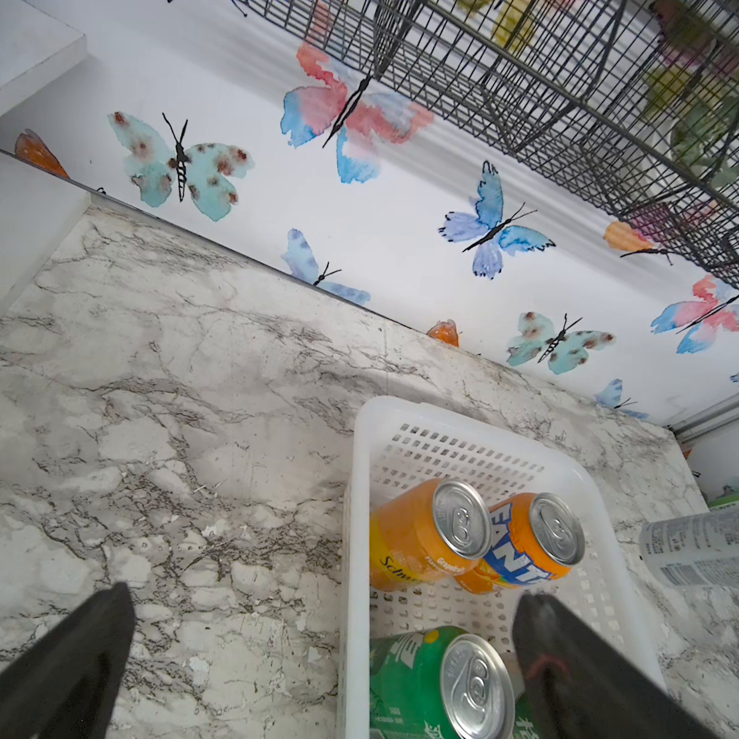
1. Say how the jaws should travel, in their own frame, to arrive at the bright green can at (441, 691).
Right: 2.6 inches, down: 6.4 inches and forward: 2.7 inches.
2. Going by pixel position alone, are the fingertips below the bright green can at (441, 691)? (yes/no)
No.
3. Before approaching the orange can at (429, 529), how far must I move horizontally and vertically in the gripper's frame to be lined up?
Right: 2.9 inches and down: 5.0 inches.
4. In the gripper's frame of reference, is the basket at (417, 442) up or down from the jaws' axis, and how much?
Down: 5.1 inches.
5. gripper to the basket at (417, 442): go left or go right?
Right.
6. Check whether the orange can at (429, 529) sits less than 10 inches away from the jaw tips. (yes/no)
Yes.
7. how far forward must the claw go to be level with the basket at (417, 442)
9.6 inches.
